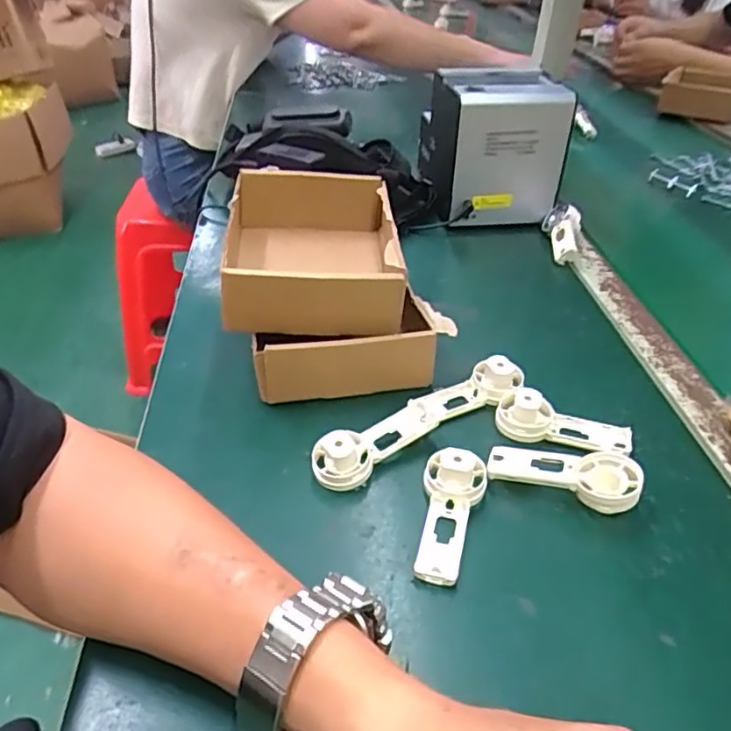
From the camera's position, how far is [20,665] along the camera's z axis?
1006 mm

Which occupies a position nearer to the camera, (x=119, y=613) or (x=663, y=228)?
(x=119, y=613)

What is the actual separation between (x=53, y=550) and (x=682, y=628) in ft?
1.074

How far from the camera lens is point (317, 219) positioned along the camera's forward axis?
57.3cm

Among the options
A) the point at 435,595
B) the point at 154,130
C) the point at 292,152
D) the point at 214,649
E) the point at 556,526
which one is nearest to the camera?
the point at 214,649

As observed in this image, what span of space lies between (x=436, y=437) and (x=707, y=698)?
21.3 cm

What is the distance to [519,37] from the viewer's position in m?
2.207

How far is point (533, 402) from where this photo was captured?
443 millimetres

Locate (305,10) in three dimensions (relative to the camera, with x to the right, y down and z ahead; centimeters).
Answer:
(-11.0, -65.1, 114.3)

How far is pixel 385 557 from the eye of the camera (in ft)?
1.206

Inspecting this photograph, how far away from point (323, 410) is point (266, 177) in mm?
218

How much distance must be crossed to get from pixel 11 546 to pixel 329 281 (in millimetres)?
242

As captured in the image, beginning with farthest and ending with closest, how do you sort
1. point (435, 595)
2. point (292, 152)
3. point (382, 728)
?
point (292, 152), point (435, 595), point (382, 728)

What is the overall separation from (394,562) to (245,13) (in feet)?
3.221

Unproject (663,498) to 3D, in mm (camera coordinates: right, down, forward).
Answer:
(193, 86, 403)

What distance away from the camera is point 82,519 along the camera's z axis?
303mm

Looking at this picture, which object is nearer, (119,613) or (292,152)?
(119,613)

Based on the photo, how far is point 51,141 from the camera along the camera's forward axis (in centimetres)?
202.2

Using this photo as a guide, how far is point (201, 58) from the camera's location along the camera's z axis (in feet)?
3.543

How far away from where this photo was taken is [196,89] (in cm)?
111.1

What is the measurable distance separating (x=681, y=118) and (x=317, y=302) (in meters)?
1.140

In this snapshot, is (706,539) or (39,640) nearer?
(706,539)

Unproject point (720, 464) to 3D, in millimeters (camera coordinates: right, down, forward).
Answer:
(247, 69, 433)
